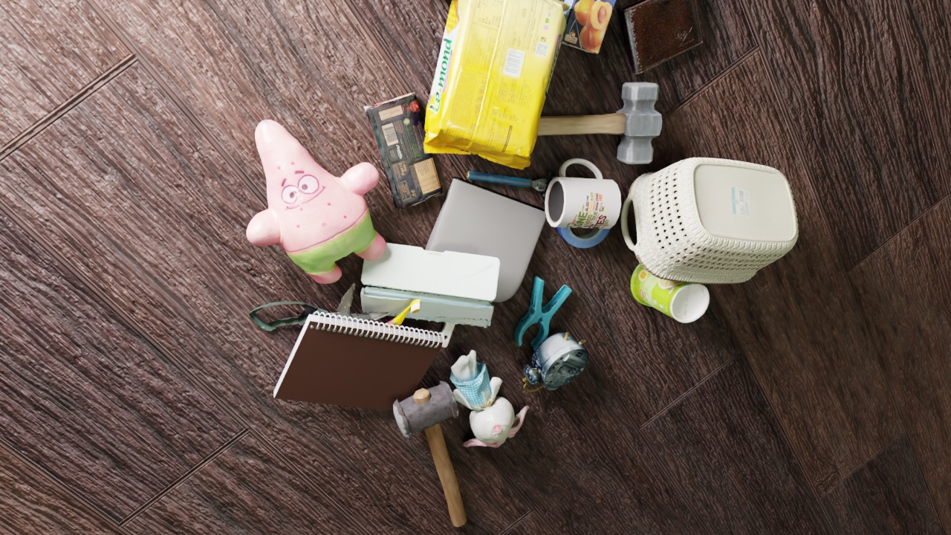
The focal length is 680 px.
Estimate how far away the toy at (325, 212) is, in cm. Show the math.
Endpoints: (260, 122), (381, 255)
Actual size ≈ 24.1 cm
Size in pixels = √((381 - 260)² + (255 - 122)²) = 180 px
Depth = focal length · actual size / size in pixels = 680 · 24.1 / 180 = 91.0 cm
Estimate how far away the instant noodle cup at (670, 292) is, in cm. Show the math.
Endpoints: (629, 283), (707, 309)
Actual size ≈ 13.6 cm
Size in pixels = √((707 - 629)² + (309 - 283)²) = 82 px
Depth = focal length · actual size / size in pixels = 680 · 13.6 / 82 = 112.8 cm
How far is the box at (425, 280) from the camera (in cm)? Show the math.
Endpoints: (361, 275), (497, 294)
Actual size ≈ 20.3 cm
Size in pixels = √((497 - 361)² + (294 - 275)²) = 137 px
Depth = focal length · actual size / size in pixels = 680 · 20.3 / 137 = 100.8 cm
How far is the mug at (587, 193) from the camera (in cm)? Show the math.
Endpoints: (544, 194), (621, 194)
Actual size ≈ 11.4 cm
Size in pixels = 621 - 544 = 77 px
Depth = focal length · actual size / size in pixels = 680 · 11.4 / 77 = 100.7 cm
